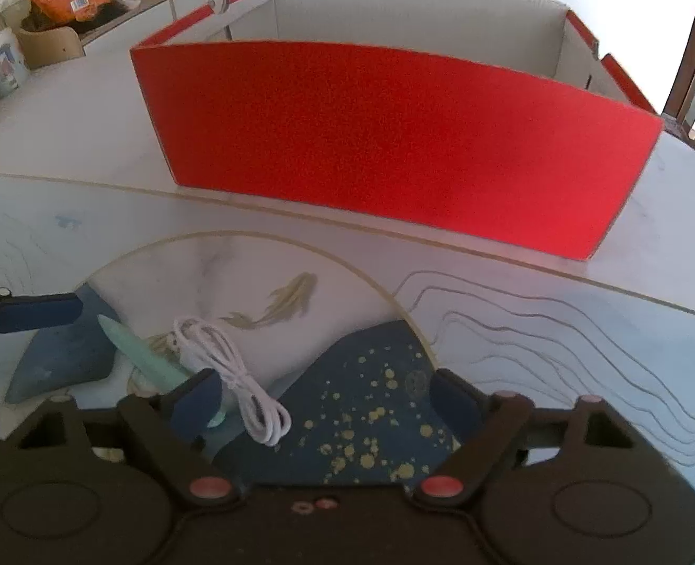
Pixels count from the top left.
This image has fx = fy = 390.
From where this photo was taken, how far away is point (484, 381)?
A) 2.5 inches
B) 4.1 inches
C) 6.7 inches
C

Please compare point (537, 436) and point (617, 127) and say which is nearer to the camera.
A) point (537, 436)
B) point (617, 127)
A

Is distance camera to point (439, 119) smaller than 8 inches?
A) Yes
B) No
A

From the camera, how far is point (268, 250)?
A) 4.8 inches
B) 2.8 inches
C) 8.5 inches
C

How far does point (199, 54) sit from point (268, 250)?
A) 14.4 inches
B) 8.1 inches
C) 4.5 inches
D) 25.7 inches
C

How do point (169, 155) and point (199, 54) compare, which is closer to the camera?
A) point (199, 54)
B) point (169, 155)
A

